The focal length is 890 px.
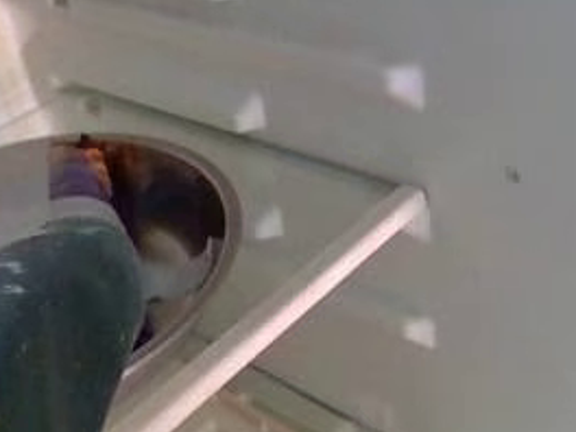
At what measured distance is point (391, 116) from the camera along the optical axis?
1.112 ft

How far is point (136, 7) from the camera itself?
40.2 cm

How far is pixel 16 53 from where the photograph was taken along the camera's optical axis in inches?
19.01

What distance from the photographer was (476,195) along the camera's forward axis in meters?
0.334

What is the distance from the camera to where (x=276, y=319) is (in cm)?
29.1

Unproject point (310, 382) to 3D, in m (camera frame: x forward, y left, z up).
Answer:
(0.480, -0.013, -0.091)

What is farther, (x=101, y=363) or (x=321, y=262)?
(x=321, y=262)

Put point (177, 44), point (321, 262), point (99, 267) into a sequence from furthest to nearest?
point (177, 44) → point (321, 262) → point (99, 267)

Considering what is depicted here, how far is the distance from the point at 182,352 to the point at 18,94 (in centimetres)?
25.2

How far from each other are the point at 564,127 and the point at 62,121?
11.34 inches

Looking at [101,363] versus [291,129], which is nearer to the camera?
[101,363]

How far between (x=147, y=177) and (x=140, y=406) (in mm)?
103

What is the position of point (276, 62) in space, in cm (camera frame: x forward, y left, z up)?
(36.3, 0.5, 6.3)

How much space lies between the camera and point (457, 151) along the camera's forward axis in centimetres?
32.8

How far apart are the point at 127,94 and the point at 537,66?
22.1 cm

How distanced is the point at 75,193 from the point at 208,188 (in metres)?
0.046

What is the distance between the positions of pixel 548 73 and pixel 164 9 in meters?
0.179

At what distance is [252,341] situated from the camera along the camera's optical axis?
281 mm

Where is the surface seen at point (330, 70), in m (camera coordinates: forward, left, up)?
(0.346, -0.017, 0.057)

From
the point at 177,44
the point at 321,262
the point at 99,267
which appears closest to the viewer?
the point at 99,267

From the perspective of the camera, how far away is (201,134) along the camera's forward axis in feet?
1.368

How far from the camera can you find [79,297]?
83 millimetres

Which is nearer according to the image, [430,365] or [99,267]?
[99,267]
